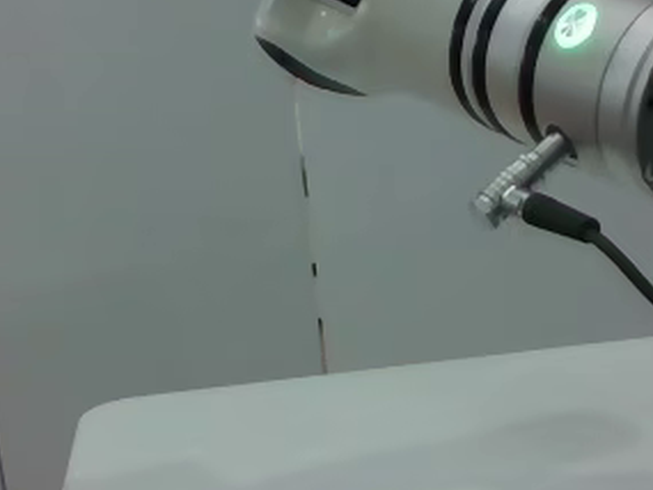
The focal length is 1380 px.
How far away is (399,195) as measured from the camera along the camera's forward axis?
151.5cm

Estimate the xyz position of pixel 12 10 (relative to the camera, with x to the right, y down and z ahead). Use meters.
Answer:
(-0.333, -0.249, 1.477)

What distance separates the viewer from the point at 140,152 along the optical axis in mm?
1515

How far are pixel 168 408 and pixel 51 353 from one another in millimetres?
891

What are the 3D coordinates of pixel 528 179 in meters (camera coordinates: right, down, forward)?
(0.054, -0.018, 0.375)

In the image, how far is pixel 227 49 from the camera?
1.478 meters

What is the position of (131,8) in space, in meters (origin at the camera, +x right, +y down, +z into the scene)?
(-0.206, -0.251, 1.473)

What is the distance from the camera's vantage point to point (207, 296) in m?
1.557

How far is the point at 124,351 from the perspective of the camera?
157.8cm

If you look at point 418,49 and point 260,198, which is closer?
point 418,49

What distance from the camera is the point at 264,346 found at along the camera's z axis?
1.570m

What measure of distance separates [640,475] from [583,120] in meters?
0.256

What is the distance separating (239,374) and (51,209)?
282 mm

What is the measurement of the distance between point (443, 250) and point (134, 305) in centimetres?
35.4

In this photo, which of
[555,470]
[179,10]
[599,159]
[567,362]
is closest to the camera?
[599,159]

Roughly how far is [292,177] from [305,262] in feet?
0.318

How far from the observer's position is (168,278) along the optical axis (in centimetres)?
155.3

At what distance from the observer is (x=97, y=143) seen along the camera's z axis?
1513mm

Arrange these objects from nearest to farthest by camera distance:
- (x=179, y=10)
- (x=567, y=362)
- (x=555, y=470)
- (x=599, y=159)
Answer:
1. (x=599, y=159)
2. (x=555, y=470)
3. (x=567, y=362)
4. (x=179, y=10)

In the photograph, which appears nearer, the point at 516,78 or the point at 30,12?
the point at 516,78

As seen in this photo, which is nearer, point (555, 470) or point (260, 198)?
point (555, 470)

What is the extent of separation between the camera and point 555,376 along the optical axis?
0.715 meters

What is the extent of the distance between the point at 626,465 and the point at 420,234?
93.8 cm
